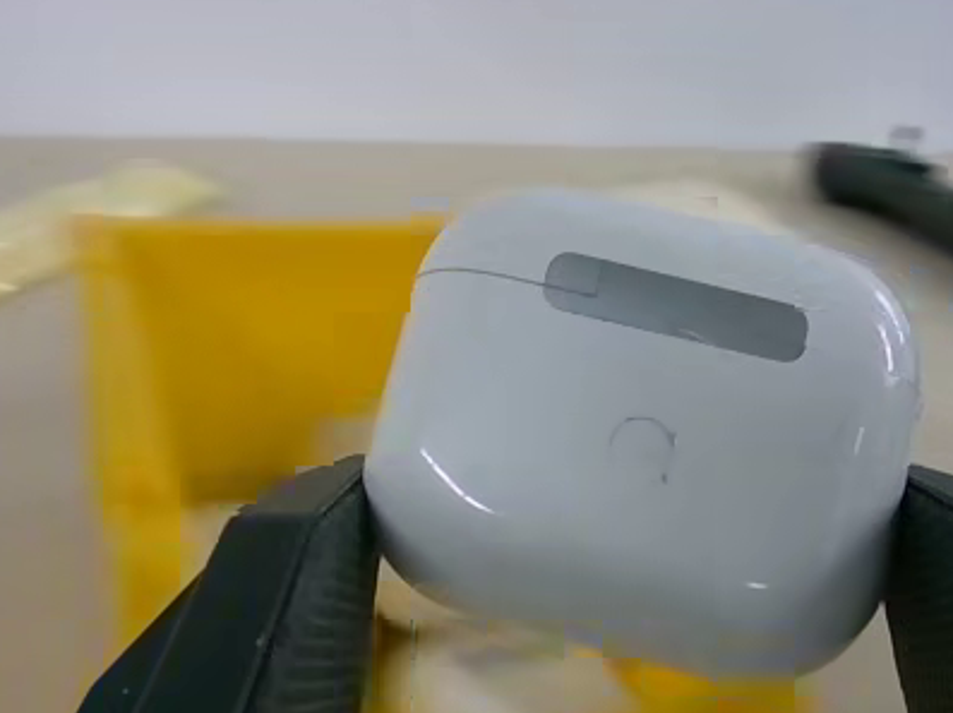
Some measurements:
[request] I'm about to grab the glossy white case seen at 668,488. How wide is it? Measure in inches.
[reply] Roughly 2.0 in
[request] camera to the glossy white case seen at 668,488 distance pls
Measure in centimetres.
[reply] Roughly 9.1 cm
